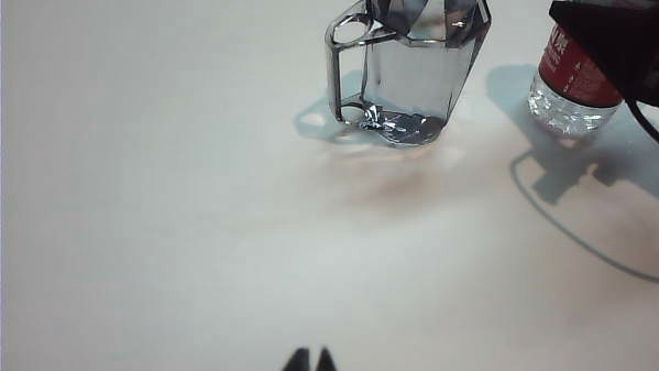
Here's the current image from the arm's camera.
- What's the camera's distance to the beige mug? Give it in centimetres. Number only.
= no beige mug visible
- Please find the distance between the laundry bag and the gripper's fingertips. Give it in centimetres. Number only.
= not visible
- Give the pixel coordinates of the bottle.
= 572,90
